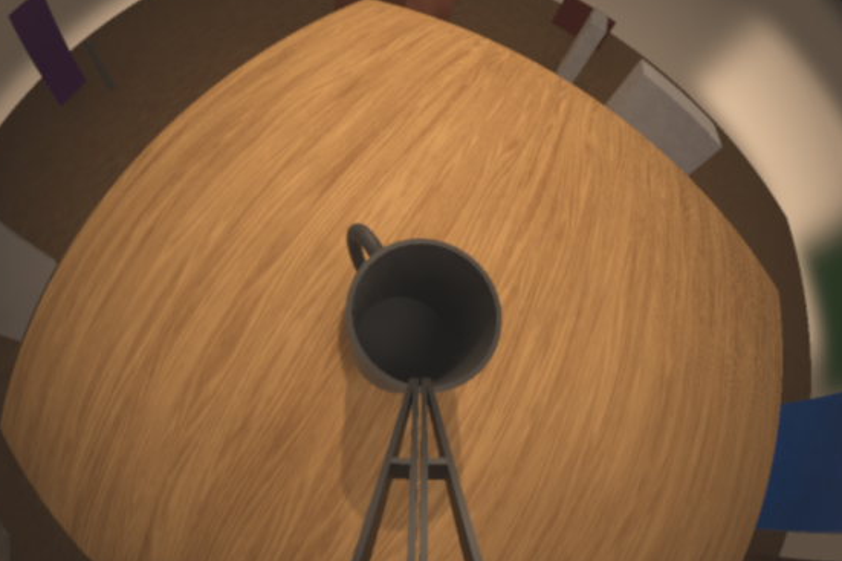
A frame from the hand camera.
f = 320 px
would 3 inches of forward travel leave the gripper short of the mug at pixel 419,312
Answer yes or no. yes
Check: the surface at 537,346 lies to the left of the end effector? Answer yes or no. no
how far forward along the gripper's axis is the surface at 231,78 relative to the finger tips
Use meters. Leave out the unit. 0.340
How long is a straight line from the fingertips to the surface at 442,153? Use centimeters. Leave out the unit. 27.6
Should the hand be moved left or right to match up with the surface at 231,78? left
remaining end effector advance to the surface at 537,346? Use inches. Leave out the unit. 5.1
